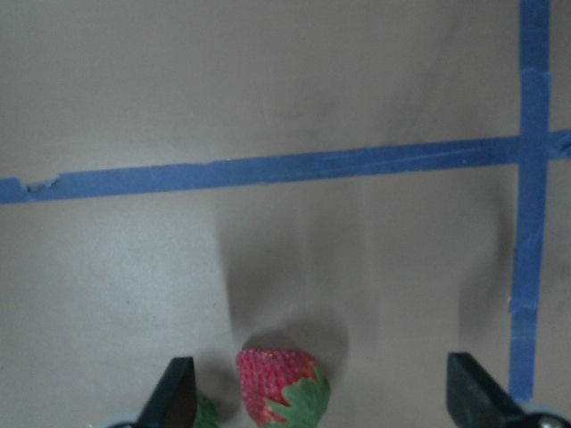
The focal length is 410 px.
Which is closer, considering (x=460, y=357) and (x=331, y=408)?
(x=460, y=357)

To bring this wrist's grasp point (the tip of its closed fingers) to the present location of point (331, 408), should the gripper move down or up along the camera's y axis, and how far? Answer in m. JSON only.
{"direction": "down", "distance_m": 0.024}

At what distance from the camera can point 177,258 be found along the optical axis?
0.162 metres

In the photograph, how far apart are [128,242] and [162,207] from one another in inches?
0.80

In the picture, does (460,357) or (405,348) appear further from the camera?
(405,348)

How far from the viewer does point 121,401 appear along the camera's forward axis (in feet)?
0.584

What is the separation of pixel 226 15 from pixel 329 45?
0.122 ft

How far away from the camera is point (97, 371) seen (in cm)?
17.5

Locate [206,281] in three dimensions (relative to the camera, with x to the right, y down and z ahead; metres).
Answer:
(-0.032, 0.026, 0.164)

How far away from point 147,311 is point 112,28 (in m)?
0.107

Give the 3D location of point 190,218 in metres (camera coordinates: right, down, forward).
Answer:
(-0.037, 0.001, 0.159)

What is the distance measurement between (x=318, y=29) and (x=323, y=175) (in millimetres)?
50

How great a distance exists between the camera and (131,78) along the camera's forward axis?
0.486ft

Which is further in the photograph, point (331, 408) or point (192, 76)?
point (331, 408)

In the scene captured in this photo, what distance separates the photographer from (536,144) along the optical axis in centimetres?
14.8

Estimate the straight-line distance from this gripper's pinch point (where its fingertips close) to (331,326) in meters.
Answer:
0.015

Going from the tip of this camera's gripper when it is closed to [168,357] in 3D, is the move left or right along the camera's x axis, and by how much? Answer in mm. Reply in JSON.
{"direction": "left", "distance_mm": 62}

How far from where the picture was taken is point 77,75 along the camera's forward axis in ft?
0.487

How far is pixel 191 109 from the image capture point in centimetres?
15.0

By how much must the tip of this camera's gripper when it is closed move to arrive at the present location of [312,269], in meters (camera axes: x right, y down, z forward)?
(-0.002, -0.037, 0.001)

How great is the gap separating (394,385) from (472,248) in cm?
6.5

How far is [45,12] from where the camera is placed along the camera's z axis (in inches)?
5.67

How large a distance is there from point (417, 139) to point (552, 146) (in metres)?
0.048

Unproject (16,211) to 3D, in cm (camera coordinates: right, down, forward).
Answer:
(-10.5, -0.1, 16.1)

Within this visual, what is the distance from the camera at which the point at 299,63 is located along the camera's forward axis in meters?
0.145
